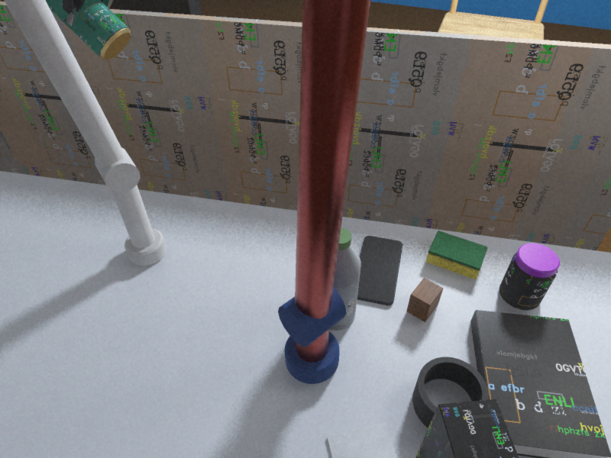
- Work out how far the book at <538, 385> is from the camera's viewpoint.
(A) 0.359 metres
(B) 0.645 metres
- B
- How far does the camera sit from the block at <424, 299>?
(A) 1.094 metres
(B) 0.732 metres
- B
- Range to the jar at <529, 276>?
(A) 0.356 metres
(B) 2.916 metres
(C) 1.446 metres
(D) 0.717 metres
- D
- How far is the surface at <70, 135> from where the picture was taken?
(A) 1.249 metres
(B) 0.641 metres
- A
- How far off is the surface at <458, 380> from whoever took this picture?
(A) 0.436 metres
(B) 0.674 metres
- B
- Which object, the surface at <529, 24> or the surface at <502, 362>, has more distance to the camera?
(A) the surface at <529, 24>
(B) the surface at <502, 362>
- A
